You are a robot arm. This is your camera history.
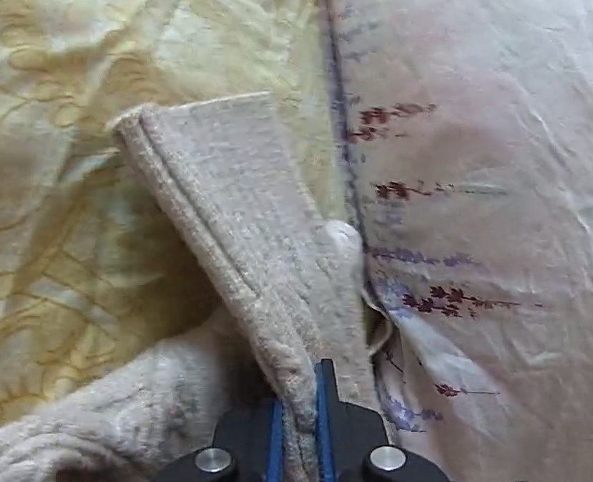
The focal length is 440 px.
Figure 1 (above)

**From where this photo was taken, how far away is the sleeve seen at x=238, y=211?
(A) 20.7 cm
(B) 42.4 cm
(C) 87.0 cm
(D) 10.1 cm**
D

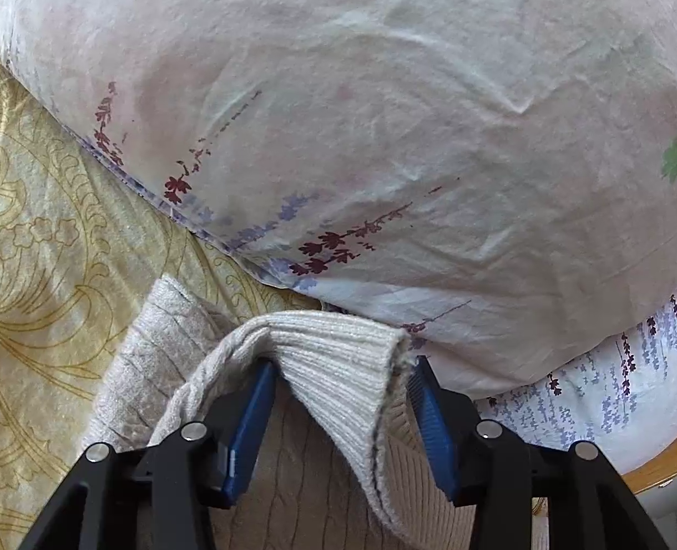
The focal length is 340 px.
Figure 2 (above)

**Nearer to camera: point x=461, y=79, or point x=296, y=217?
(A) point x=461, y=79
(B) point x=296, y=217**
A

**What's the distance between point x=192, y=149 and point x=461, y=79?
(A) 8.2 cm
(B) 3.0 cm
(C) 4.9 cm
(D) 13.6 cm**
A

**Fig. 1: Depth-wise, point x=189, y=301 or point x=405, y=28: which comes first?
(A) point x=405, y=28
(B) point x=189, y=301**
B

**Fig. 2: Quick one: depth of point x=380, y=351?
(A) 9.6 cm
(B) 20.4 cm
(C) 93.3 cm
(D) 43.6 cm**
A

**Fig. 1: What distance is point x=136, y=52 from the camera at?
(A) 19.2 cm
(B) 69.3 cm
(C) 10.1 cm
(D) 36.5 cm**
C

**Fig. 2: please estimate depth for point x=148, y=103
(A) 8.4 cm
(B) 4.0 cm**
A

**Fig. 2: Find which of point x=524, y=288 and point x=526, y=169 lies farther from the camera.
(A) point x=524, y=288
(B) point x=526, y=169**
A

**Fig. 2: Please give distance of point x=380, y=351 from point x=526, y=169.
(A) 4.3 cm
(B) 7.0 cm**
B

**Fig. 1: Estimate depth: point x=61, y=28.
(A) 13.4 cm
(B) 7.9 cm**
B

